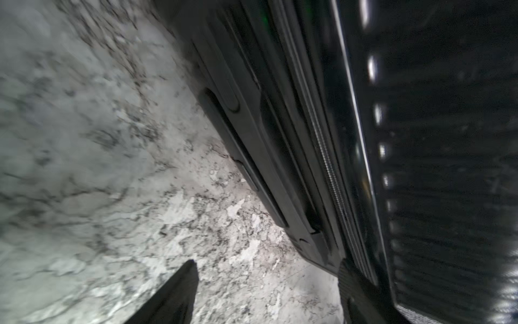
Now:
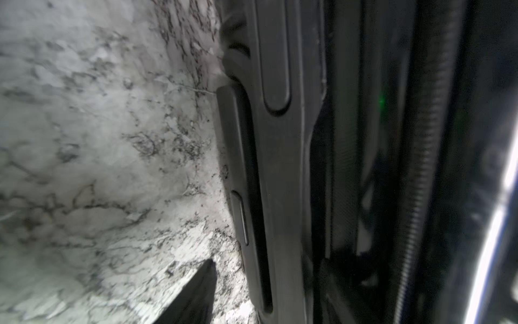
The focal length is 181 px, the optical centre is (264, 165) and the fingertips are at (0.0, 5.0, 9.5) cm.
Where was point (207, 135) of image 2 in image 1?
[160, 117]
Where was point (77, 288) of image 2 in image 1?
[90, 251]
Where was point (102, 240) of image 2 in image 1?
[95, 217]
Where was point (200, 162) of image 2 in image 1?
[161, 142]
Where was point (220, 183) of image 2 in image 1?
[187, 156]
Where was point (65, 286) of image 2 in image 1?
[80, 251]
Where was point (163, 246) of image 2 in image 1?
[150, 214]
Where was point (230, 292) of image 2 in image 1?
[227, 242]
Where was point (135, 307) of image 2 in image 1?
[142, 261]
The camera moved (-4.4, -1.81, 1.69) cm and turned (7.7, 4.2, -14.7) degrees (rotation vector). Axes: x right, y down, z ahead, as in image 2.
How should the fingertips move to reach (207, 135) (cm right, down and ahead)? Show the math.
Same point in image 1: (160, 117)
Lens distortion: small
Without the rotation = (160, 117) rotated by (-7.7, -4.2, 14.7) degrees = (159, 114)
Disparity in x = 159 - 207 = -48 px
Pixels from centre = 159 - 264 = -105 px
Depth = (focal length * move right - pixels from centre * move ahead) / disparity = (181 * (-4.4) - (-105) * 1.69) / (-48) = (-796.4 - (-177.45)) / (-48) = -618.95 / (-48) = 12.9 cm
Right of the camera ~ -4.0 cm
Down from the camera ~ -2.0 cm
From the fingertips = (right, down, depth) - fingertips = (-4.0, -2.0, 12.9) - (0.0, 5.0, 9.5) = (-4.0, -7.0, 3.4) cm
Is that point where the fingertips would close? no
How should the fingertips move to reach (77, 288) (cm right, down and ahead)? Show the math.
Same point in image 1: (90, 251)
Lens distortion: small
Without the rotation = (90, 251) rotated by (-7.7, -4.2, 14.7) degrees = (27, 234)
Disparity in y = 234 - 288 = -54 px
Pixels from centre = 234 - 165 = 69 px
Depth = (focal length * move down - pixels from centre * move ahead) / disparity = (181 * (-1.81) - 69 * 1.69) / (-54) = (-327.61 - 116.61) / (-54) = -444.22 / (-54) = 8.2 cm
Right of the camera ~ -8.5 cm
Down from the camera ~ 5.2 cm
From the fingertips = (right, down, depth) - fingertips = (-8.5, 5.2, 8.2) - (0.0, 5.0, 9.5) = (-8.5, 0.2, -1.3) cm
Is that point where the fingertips would close? no
